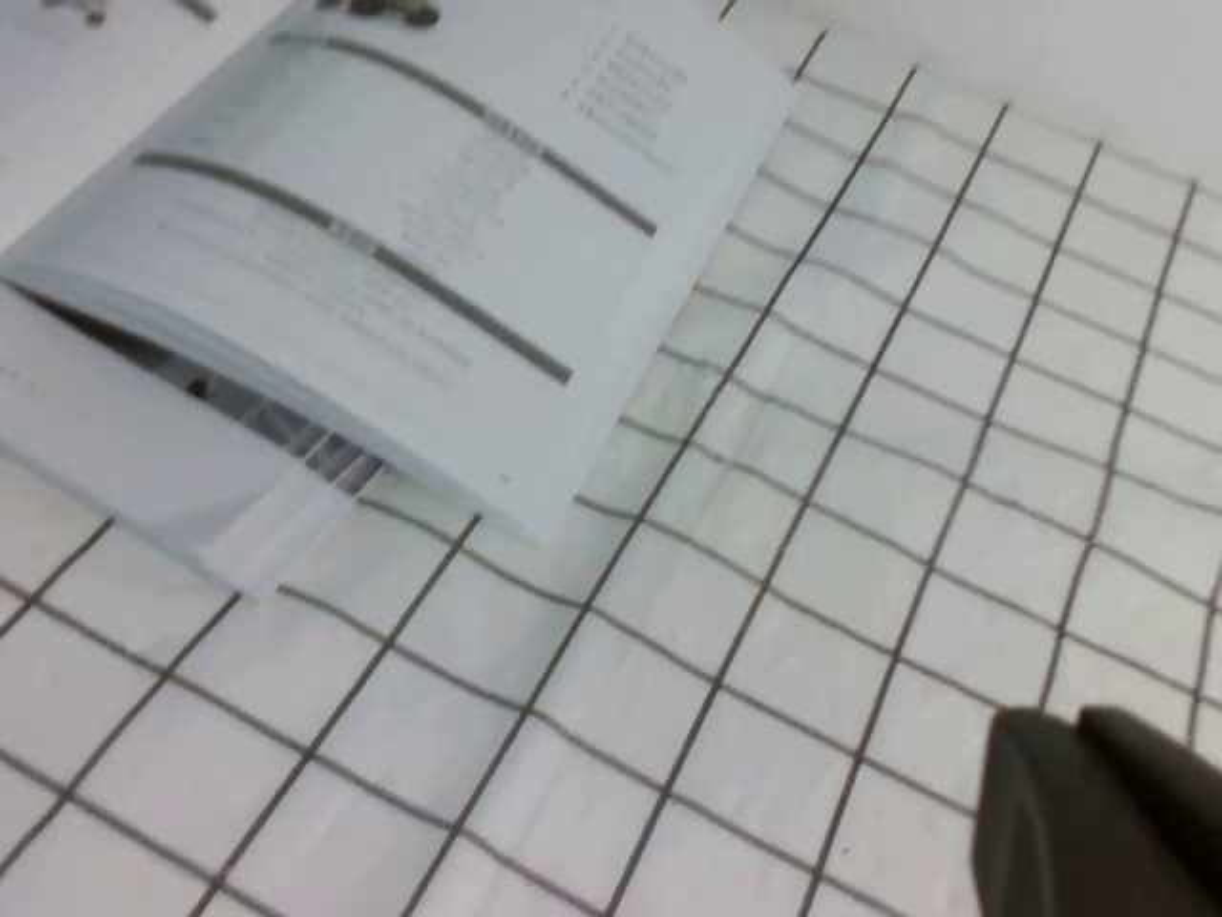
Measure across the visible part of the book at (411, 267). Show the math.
Real size ≈ 20.9 cm
Opposite edges: (150, 121), (633, 391)
Size in the image = √((633 − 150)² + (391 − 121)²) = 553 px
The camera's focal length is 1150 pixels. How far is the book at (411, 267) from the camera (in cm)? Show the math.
Distance from the camera = focal length × real size / size in the image = 1150 × 20.9 / 553 = 43.5 cm
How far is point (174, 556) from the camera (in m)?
0.36
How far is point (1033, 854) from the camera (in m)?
0.10
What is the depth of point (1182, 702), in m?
0.40
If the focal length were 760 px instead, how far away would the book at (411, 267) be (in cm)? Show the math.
Distance from the camera = focal length × real size / size in the image = 760 × 20.9 / 553 = 28.7 cm
